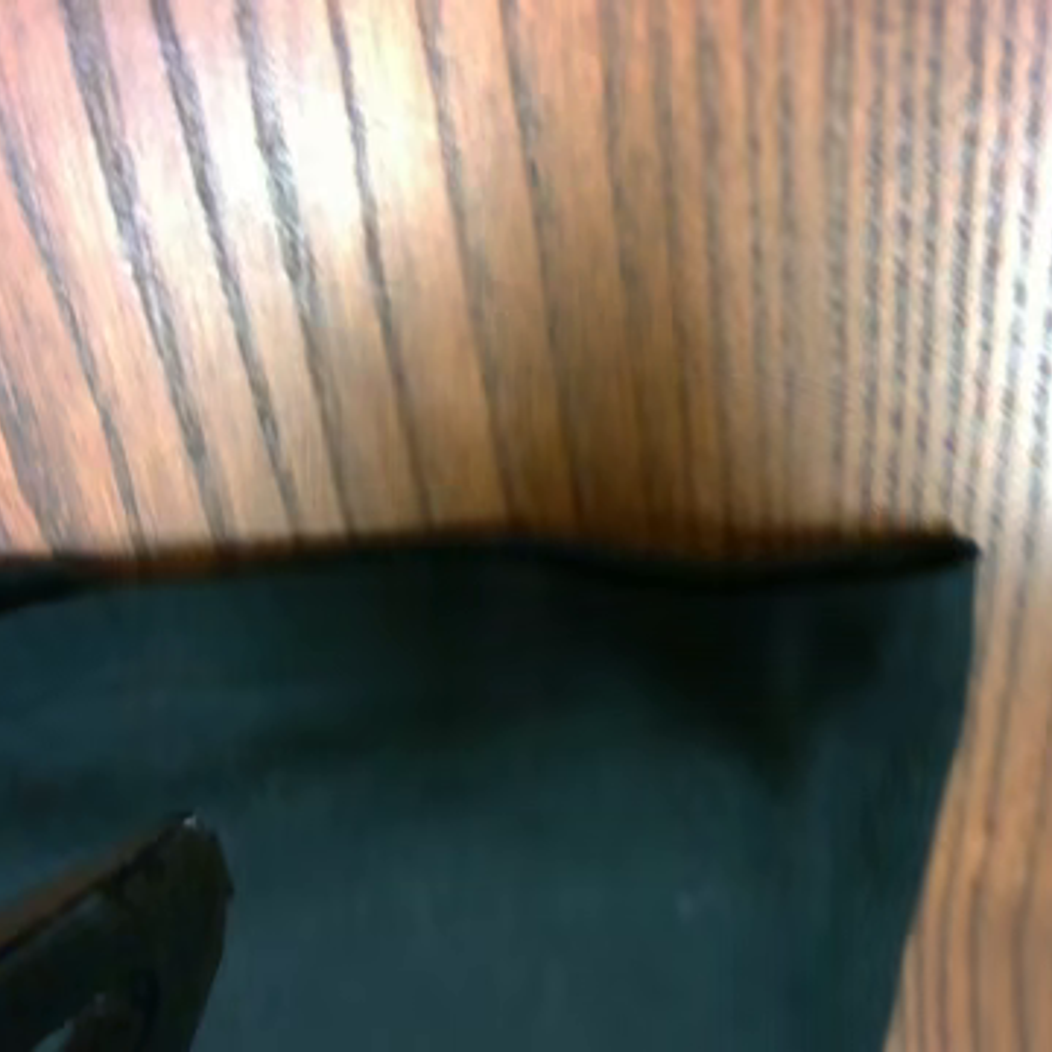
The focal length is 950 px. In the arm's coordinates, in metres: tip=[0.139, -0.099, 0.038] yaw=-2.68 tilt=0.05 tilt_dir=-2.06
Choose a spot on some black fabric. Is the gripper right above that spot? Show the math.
Black fabric: pixel (559, 770)
Going straight down, the gripper lands at: (651, 629)
Offset right in the picture ≈ -0.015 m
Offset up in the picture ≈ -0.025 m
Picture right, in the arm's axes = (cos(yaw), sin(yaw)) = (cos(-2.68), sin(-2.68)) = (-0.895, -0.445)
Picture up, in the arm's axes = (-sin(yaw), cos(yaw)) = (0.445, -0.895)
Move = offset right × picture right + offset up × picture up = -0.015 × (-0.895, -0.445) + (-0.025) × (0.445, -0.895) = (0.002, 0.029) m
New position = tip + move = (0.139, -0.099) + (0.002, 0.029) = (0.141, -0.070) m
Distance to move = √(0.002² + 0.029²) = 0.029 m
Lined up (within 0.02 m)? 0.029 ≥ 0.02, so no
